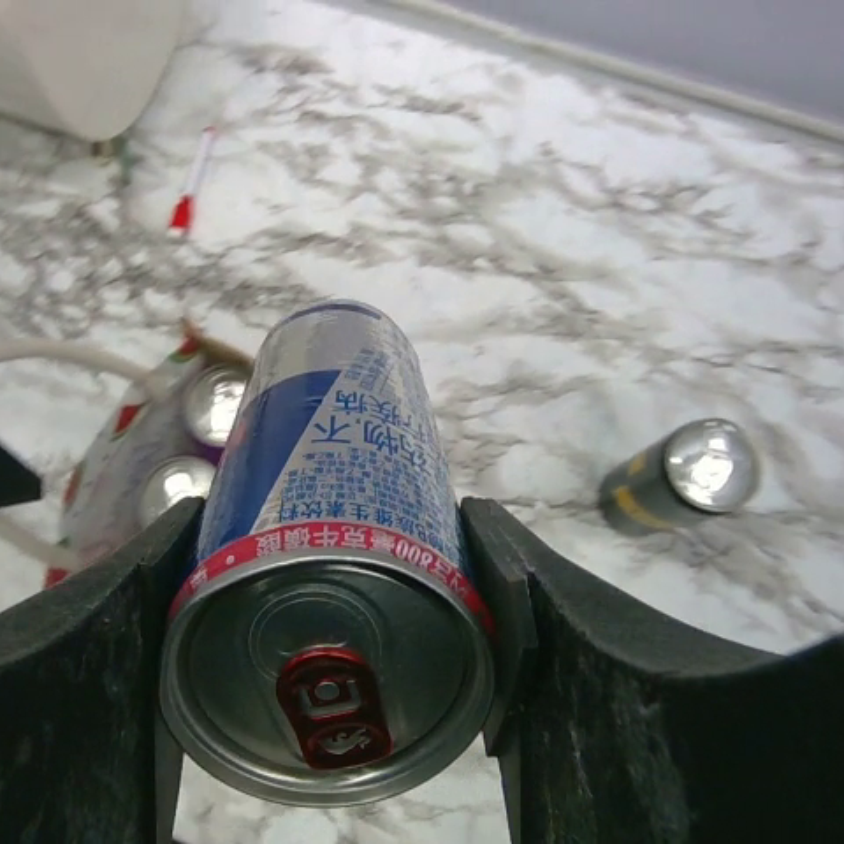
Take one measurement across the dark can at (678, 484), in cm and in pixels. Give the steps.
Actual size ≈ 5.0 cm
Edge pixels: (658, 442), (697, 521)
Apparent size = √((697 - 658)² + (521 - 442)²) = 88 px
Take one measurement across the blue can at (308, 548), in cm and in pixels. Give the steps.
Actual size ≈ 4.9 cm
Edge pixels: (204, 515), (482, 605)
Apparent size = √((482 - 204)² + (605 - 515)²) = 292 px
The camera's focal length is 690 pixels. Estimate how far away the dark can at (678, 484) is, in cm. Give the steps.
Depth = focal length × actual size / apparent size = 690 × 5.0 / 88 = 39.2 cm
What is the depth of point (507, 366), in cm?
56.2
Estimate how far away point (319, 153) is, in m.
0.612
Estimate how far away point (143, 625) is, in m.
0.097
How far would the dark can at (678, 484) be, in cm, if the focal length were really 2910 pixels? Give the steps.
Depth = focal length × actual size / apparent size = 2910 × 5.0 / 88 = 165.3 cm
